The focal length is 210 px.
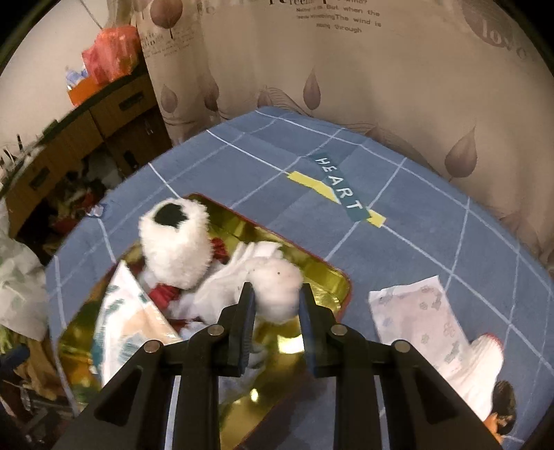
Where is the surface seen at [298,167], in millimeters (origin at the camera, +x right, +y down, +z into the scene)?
(32, -95, 286)

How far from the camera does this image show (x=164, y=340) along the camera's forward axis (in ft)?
0.374

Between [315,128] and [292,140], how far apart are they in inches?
2.40

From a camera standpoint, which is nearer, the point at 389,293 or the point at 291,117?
the point at 389,293

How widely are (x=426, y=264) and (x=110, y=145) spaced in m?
0.912

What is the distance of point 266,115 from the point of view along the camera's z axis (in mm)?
394

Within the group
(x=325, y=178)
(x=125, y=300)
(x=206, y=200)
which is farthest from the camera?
(x=325, y=178)

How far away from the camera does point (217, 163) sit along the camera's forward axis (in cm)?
30.8

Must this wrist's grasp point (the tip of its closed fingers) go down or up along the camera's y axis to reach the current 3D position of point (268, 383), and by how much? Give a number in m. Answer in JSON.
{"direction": "down", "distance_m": 0.078}

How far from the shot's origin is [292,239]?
8.57 inches

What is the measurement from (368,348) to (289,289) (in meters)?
0.054

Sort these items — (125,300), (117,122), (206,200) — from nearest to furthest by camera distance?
(125,300), (206,200), (117,122)

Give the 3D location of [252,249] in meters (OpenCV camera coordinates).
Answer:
(-0.018, 0.011, 0.161)

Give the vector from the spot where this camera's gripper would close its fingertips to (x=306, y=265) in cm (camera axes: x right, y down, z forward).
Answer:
(2.1, -1.5, 2.5)

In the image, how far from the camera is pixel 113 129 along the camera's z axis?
1.659 ft

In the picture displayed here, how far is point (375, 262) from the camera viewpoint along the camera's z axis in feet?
0.631

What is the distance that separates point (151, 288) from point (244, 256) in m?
0.089

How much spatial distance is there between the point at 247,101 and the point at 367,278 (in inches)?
19.14

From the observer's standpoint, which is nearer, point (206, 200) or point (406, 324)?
point (406, 324)

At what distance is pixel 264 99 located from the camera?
0.430 m

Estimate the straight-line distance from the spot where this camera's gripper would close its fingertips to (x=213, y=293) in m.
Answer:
0.044

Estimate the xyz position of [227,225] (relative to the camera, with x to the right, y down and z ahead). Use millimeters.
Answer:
(-45, -9, 195)

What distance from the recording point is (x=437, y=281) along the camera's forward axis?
16.9cm

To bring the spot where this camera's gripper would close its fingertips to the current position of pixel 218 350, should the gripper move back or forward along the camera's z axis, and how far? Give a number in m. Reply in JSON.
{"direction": "back", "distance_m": 0.059}

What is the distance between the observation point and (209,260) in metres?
0.171

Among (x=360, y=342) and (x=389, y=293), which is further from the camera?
(x=389, y=293)

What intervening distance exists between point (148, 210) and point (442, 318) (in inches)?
14.38
